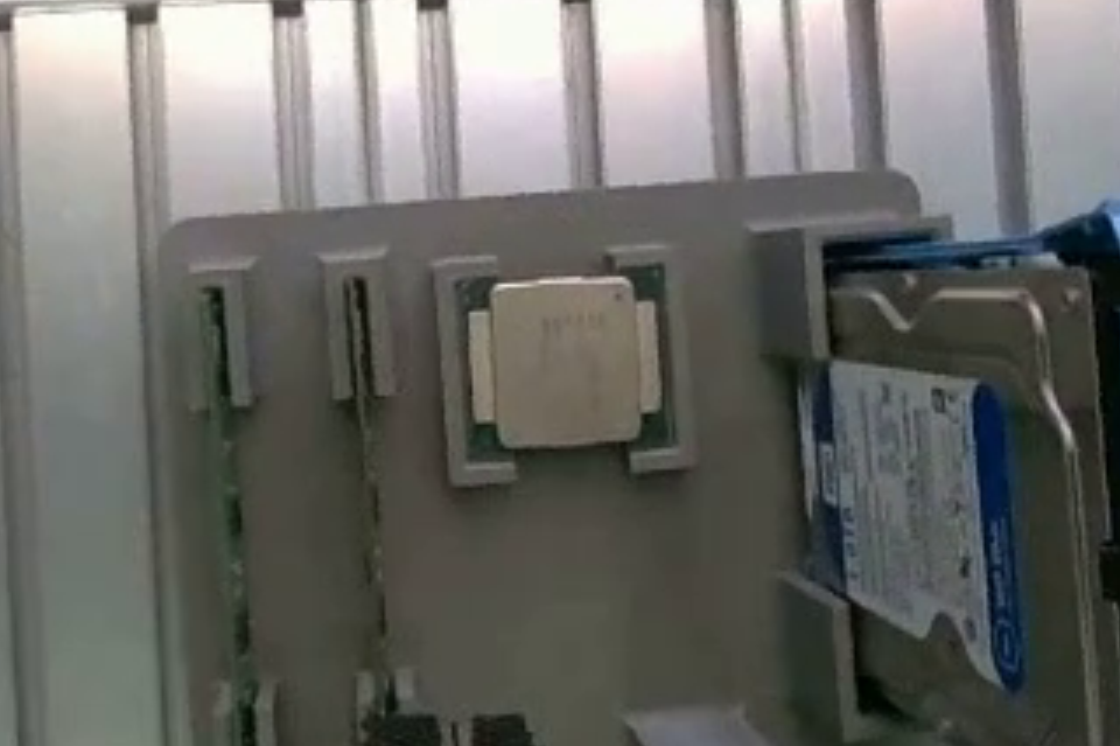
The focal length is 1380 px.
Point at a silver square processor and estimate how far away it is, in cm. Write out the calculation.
Position in the image: (568, 334)
Edges: (474, 367), (642, 359)
Size in pixels = √((642 - 474)² + (367 - 359)²) = 168 px
Real size ≈ 4.4 cm
Depth = focal length · real size / size in pixels = 1380 · 4.4 / 168 = 36.1 cm
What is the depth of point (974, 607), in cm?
27.3
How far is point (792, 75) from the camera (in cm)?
38.6
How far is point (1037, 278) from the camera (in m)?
0.242
